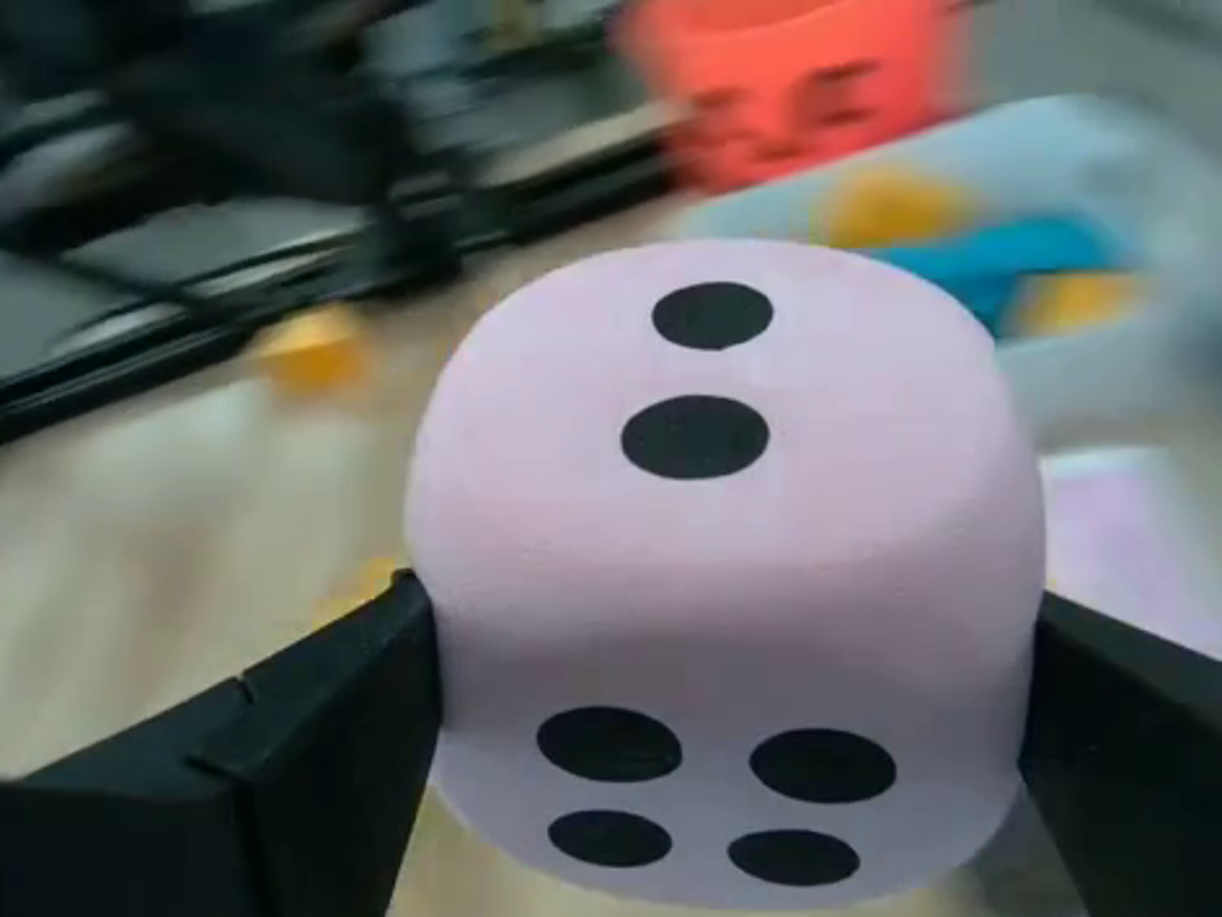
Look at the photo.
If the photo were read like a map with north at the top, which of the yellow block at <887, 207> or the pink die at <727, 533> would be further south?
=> the pink die
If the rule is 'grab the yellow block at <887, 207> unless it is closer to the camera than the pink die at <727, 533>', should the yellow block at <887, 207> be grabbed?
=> yes
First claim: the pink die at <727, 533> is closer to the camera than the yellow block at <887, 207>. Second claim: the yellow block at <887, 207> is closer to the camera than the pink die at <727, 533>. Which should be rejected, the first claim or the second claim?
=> the second claim
